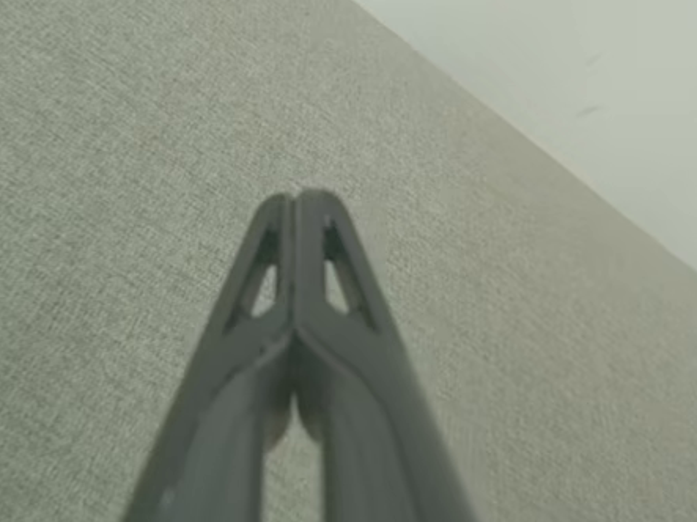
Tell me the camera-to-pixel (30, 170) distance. about 20.9cm
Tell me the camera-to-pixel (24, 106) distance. about 22.0cm
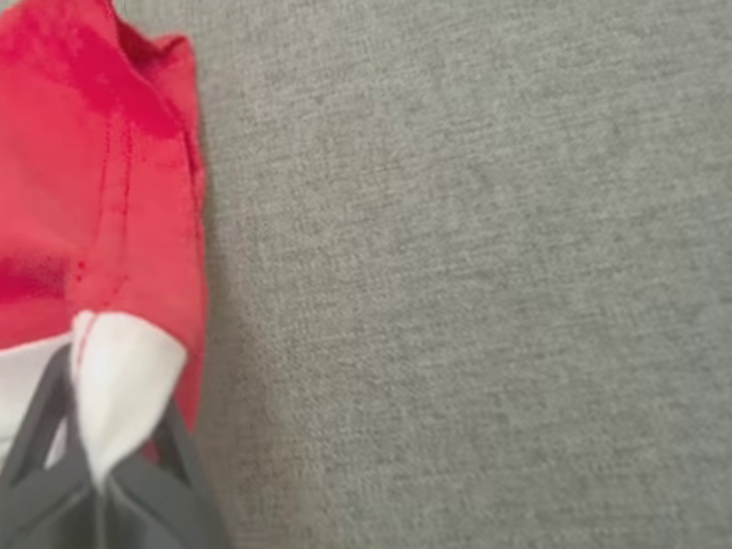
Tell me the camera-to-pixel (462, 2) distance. about 19.0cm
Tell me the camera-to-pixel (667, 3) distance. about 18.1cm
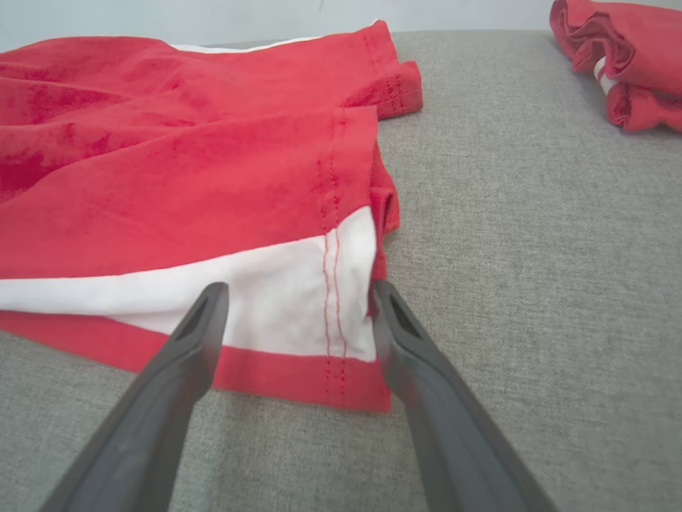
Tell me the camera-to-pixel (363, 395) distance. about 10.9cm
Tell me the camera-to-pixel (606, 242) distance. about 14.6cm
